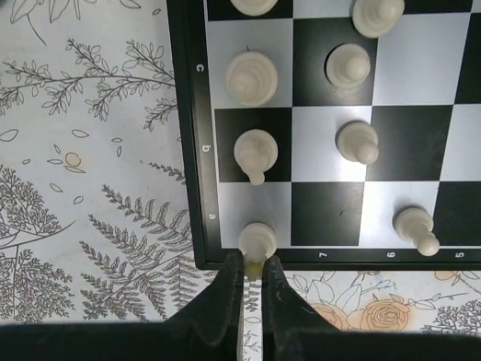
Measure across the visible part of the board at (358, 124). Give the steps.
Real size ≈ 10.1 cm
Edges: (358, 33), (358, 268)
Apparent size = 268 - 33 = 235 px
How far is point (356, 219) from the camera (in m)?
0.162
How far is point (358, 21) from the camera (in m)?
0.126
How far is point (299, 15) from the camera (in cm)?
13.1
